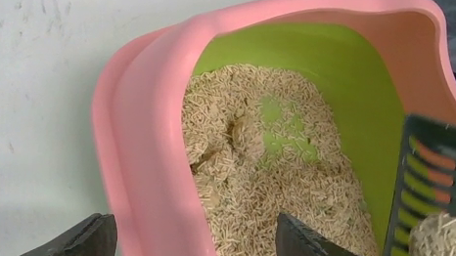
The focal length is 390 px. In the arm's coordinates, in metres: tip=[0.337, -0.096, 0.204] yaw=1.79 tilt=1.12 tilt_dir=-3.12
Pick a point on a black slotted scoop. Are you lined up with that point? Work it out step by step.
Black slotted scoop: at (452, 166)
Where the gripper would land if lowered vertically: (141, 233)
Error right in the picture: about 0.162 m
Error up in the picture: about 0.038 m
Picture right, in the arm's axes = (cos(yaw), sin(yaw)) = (cos(1.79), sin(1.79)) = (-0.217, 0.976)
Picture up, in the arm's axes = (-sin(yaw), cos(yaw)) = (-0.976, -0.217)
Move = error right * picture right + error up * picture up = 0.162 * (-0.217, 0.976) + 0.038 * (-0.976, -0.217) = (-0.072, 0.150) m
Target = tip + move = (0.337, -0.096) + (-0.072, 0.150) = (0.265, 0.054) m
Length of the move = sqrt((-0.072)^2 + 0.150^2) = 0.166 m
Lined up (within 0.02 m)? 0.166 >= 0.02, so no
